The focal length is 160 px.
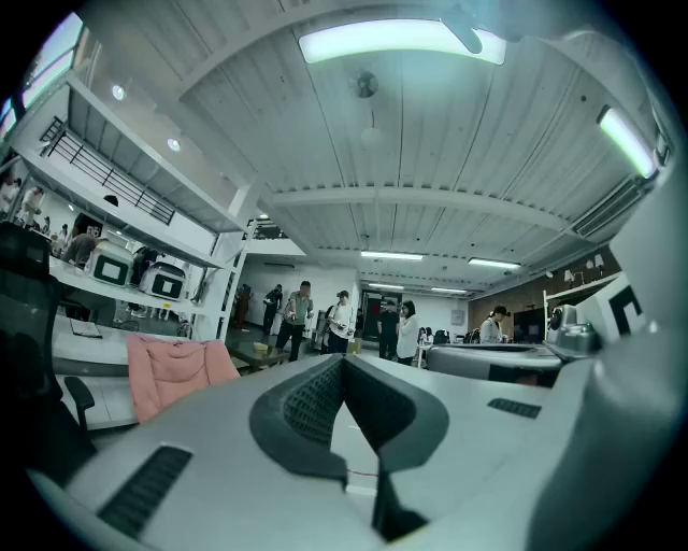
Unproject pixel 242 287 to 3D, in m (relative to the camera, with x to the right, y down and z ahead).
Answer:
(-3.211, 0.378, 4.721)

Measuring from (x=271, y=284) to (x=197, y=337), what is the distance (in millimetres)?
3858

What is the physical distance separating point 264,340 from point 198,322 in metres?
2.617

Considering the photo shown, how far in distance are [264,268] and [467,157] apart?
228.58 inches

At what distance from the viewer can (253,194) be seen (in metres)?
1.984

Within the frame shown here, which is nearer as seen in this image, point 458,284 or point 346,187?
point 346,187

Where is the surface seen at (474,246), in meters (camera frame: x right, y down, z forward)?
(3.004, -0.665, 3.089)

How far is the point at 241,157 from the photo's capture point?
1657 mm

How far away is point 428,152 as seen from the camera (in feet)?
4.773

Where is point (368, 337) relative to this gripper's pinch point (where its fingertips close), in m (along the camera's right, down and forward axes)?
(0.855, 2.038, 5.195)

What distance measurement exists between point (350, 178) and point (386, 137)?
748 millimetres

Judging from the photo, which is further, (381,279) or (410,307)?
(381,279)

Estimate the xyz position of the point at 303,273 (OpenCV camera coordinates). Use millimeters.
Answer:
(-1281, -72, 5233)

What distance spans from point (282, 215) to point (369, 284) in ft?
12.021

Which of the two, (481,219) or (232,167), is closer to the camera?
(232,167)

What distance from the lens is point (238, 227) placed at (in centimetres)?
143.7

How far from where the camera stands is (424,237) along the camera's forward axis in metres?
3.155

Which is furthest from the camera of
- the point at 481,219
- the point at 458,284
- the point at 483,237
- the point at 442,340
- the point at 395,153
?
the point at 458,284

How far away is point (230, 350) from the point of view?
1.424m

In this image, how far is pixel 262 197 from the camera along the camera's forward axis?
2.220 m

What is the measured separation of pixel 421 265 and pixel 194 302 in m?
4.969

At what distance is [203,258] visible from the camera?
3.456ft

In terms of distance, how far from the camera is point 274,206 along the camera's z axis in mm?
2492

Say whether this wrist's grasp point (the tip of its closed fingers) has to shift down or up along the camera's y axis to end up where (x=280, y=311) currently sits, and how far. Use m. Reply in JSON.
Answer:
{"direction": "down", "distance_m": 1.063}

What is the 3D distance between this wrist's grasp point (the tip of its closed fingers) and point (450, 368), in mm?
73

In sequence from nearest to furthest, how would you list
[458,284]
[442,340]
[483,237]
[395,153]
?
[395,153] → [483,237] → [442,340] → [458,284]

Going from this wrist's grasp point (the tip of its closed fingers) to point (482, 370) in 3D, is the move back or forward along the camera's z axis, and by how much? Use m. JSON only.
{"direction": "back", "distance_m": 0.033}
